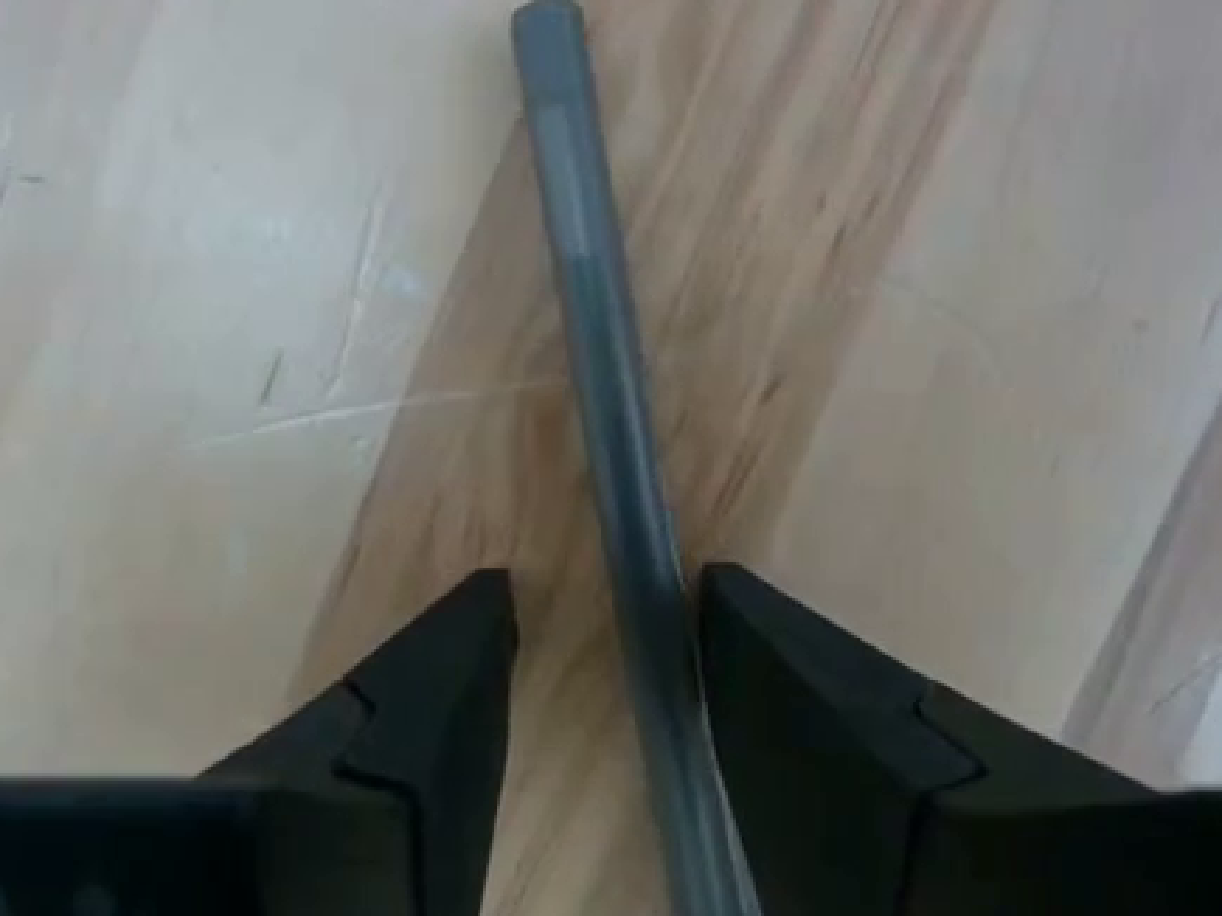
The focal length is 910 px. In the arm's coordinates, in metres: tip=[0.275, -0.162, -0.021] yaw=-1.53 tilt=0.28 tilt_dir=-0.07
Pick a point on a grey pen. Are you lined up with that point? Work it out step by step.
Grey pen: at (636, 526)
Where the gripper would land: (613, 611)
Error right in the image ≈ 0.002 m
Error up in the image ≈ 0.013 m
Image right, in the arm's axes = (cos(yaw), sin(yaw)) = (cos(-1.53), sin(-1.53)) = (0.041, -0.999)
Image up, in the arm's axes = (-sin(yaw), cos(yaw)) = (0.999, 0.041)
Move = error right × image right + error up × image up = 0.002 × (0.041, -0.999) + 0.013 × (0.999, 0.041) = (0.013, -0.001) m
Target = tip + move = (0.275, -0.162) + (0.013, -0.001) = (0.288, -0.163) m
Length of the move = √(0.013² + (-0.001)²) = 0.013 m
Lined up (within 0.02 m)? 0.013 < 0.02, so yes
